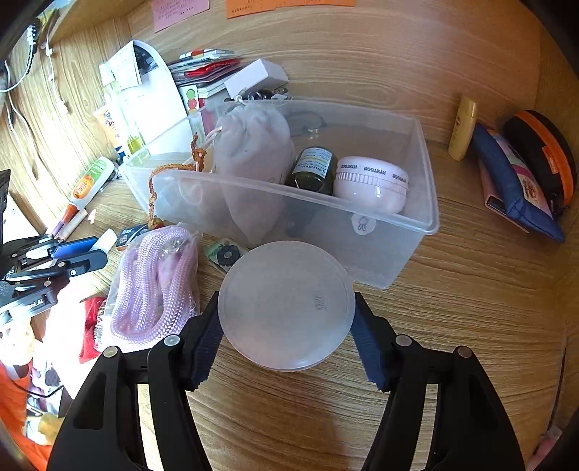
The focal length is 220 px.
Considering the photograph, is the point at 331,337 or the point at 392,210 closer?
the point at 331,337

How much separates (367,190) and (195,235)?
0.136 m

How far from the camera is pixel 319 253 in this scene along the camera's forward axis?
106 mm

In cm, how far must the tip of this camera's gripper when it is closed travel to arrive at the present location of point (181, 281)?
7.2

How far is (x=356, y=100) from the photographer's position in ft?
0.960

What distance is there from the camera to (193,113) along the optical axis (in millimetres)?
225

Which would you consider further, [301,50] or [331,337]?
[301,50]

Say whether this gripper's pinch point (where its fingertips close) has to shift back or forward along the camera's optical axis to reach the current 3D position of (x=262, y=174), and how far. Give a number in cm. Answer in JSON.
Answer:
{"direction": "forward", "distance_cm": 2.2}

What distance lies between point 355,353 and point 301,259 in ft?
0.249

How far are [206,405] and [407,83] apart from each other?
0.434 meters

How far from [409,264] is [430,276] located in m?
0.021

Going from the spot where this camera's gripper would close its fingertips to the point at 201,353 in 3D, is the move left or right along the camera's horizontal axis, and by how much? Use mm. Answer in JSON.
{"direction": "left", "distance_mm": 33}

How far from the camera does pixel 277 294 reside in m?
0.098

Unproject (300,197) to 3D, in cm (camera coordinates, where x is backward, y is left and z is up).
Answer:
(-11.1, -0.7, 2.1)

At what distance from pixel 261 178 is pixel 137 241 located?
128 mm

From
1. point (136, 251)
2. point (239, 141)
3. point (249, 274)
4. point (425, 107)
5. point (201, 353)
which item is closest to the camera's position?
point (201, 353)

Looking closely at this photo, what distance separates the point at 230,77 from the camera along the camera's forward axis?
0.919 feet

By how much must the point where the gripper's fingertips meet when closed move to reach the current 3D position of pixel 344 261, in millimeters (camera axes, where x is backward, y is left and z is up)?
(-13, -37, 23)

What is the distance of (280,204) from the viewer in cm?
12.3

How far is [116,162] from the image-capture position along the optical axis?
345mm

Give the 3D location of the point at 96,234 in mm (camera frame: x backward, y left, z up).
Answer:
(-228, 264, 9)

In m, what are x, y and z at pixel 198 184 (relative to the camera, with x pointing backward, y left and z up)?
(-0.138, 0.059, 0.037)

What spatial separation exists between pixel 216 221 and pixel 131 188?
4.36 inches

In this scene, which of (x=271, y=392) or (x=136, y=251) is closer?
(x=271, y=392)

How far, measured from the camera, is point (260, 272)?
0.103 m

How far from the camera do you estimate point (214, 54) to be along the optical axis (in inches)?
8.87

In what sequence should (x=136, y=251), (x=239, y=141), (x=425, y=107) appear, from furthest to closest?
(x=425, y=107) > (x=136, y=251) > (x=239, y=141)
